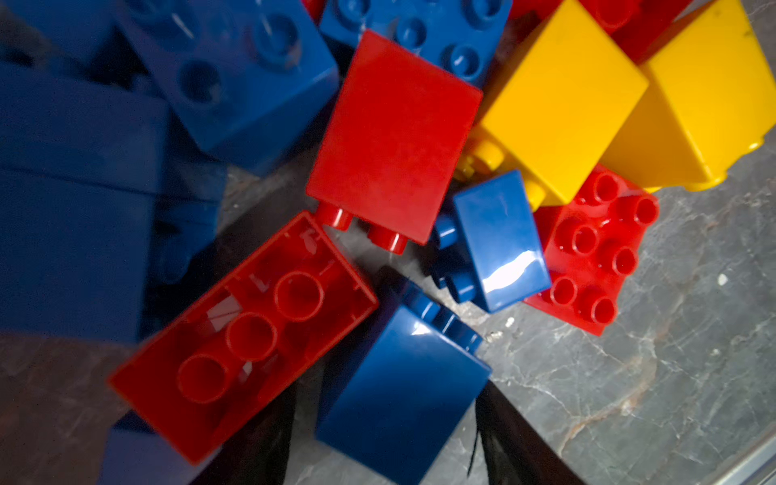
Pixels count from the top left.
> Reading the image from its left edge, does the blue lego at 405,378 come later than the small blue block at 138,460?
yes
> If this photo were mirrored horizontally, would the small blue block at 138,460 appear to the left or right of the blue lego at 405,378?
right
